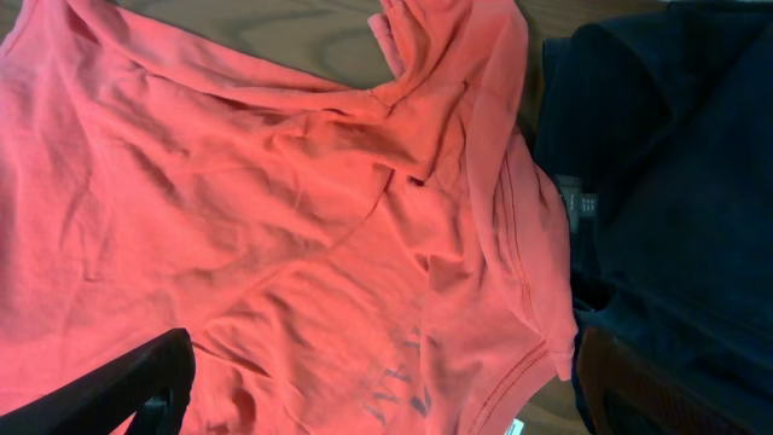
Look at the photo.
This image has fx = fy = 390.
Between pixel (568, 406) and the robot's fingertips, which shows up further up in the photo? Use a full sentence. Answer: In the photo, the robot's fingertips appear further up.
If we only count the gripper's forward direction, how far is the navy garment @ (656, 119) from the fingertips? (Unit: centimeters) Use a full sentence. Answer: Ignoring sideways offset, the navy garment @ (656, 119) is ahead of the fingertips along the approach axis by 16.7 centimeters.
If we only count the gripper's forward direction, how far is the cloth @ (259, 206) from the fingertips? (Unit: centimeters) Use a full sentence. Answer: Ignoring sideways offset, the cloth @ (259, 206) is ahead of the fingertips along the approach axis by 24.0 centimeters.
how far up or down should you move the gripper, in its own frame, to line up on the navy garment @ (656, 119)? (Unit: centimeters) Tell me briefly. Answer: It's 2.7 centimeters up in the gripper's frame.
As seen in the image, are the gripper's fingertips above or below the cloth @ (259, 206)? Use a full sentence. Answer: In the image, the gripper's fingertips are below the cloth @ (259, 206).
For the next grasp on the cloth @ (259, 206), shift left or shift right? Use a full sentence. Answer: To bring the tool in line with the cloth @ (259, 206), nudge it left.
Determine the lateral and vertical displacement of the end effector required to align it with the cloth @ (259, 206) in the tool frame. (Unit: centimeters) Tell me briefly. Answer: Move the gripper 10.9 centimeters left and 6.2 centimeters down.
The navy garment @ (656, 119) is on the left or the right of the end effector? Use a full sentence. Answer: With the gripper as reference, the navy garment @ (656, 119) sits to the right.
